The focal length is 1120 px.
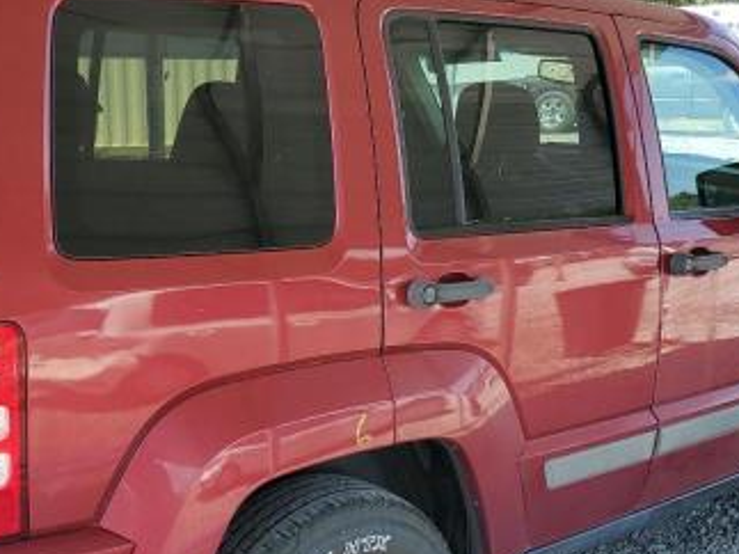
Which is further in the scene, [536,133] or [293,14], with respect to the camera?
[536,133]

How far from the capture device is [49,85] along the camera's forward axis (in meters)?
2.01

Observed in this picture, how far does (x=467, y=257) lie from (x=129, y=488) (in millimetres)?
974

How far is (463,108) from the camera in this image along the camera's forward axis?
2.74 metres

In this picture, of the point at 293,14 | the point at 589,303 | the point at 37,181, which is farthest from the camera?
the point at 589,303

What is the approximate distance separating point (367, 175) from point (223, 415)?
0.64 meters

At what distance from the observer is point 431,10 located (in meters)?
2.67

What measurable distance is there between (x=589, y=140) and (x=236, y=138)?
1.14 m

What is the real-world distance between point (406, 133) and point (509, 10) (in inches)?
20.9

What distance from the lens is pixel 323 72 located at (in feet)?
7.93

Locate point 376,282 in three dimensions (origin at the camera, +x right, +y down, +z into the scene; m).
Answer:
(0.01, 0.01, 2.43)

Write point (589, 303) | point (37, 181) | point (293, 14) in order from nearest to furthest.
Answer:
1. point (37, 181)
2. point (293, 14)
3. point (589, 303)

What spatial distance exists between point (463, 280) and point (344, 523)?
63 centimetres

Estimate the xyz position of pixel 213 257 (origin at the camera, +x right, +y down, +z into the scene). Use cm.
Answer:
(-31, -4, 219)

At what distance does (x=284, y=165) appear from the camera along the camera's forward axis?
235 centimetres

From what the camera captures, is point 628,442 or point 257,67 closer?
point 257,67

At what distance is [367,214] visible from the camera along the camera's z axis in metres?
2.44

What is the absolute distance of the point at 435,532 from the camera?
258 centimetres

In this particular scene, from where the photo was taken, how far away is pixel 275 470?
220cm

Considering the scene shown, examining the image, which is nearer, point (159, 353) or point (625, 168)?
point (159, 353)

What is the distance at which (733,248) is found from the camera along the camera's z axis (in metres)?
3.29

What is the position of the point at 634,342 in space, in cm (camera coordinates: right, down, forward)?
(71, 18, 303)

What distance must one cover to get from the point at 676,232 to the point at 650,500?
0.78 metres
